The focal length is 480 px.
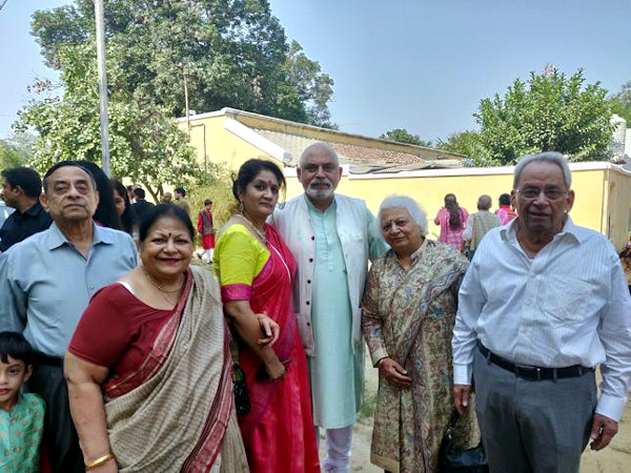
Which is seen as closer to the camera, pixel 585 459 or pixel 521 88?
pixel 585 459

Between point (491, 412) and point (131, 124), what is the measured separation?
12.4 m

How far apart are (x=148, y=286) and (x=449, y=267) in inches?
55.8

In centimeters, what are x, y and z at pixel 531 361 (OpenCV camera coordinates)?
(86, 50, 193)

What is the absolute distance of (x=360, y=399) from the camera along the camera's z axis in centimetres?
280

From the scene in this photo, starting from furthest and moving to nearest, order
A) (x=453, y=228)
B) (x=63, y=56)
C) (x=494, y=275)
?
(x=63, y=56)
(x=453, y=228)
(x=494, y=275)

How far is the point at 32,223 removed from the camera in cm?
378

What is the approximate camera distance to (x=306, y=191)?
2725mm

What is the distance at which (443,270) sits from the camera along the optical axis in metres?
2.38

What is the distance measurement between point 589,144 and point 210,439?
52.7ft

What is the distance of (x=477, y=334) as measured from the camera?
219 cm

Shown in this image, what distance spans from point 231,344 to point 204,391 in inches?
17.3

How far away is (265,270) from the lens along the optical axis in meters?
2.19

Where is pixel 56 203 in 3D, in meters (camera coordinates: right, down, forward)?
(-1.14, -0.15, 2.14)

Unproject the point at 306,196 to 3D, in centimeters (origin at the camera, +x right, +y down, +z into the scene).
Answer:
(-5, -23, 276)

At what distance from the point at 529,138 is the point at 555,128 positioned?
2.54 ft

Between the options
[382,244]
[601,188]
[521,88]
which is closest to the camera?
[382,244]

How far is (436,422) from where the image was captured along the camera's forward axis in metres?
2.34

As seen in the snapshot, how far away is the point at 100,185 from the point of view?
9.95 feet

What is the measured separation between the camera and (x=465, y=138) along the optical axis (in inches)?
1239

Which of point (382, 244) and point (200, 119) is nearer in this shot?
point (382, 244)

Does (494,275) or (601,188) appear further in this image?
(601,188)

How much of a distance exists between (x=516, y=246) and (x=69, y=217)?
193 centimetres
